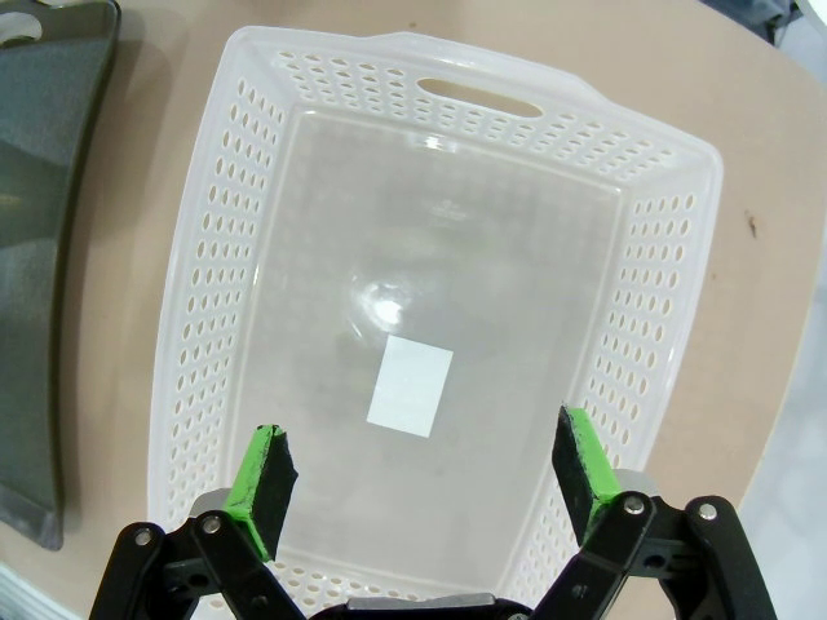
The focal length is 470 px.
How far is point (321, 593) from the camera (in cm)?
26.7
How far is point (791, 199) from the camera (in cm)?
23.8
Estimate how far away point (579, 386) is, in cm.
25.2
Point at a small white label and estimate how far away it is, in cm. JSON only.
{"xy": [415, 367], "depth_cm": 25.3}
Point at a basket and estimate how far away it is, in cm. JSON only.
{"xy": [434, 246], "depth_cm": 24.4}
